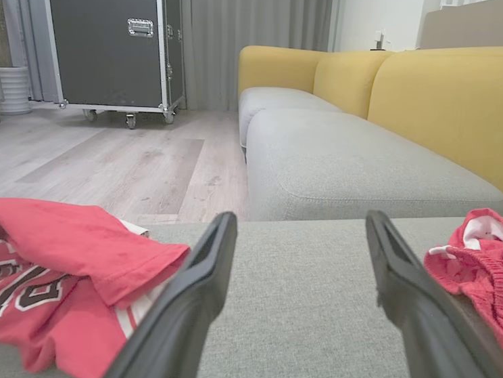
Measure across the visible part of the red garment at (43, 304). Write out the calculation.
Actual size ~ 11.9 cm
Edge pixels: (30, 370), (65, 204)
Apparent size = sqrt((65 - 30)**2 + (370 - 204)**2) = 170 px
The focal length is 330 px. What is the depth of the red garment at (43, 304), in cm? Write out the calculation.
Distance from the camera = focal length * actual size / apparent size = 330 * 11.9 / 170 = 23.1 cm
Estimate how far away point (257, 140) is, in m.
1.148
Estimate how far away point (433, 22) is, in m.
1.676
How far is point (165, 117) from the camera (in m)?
2.514
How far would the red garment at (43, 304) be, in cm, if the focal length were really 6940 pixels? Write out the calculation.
Distance from the camera = focal length * actual size / apparent size = 6940 * 11.9 / 170 = 485.8 cm
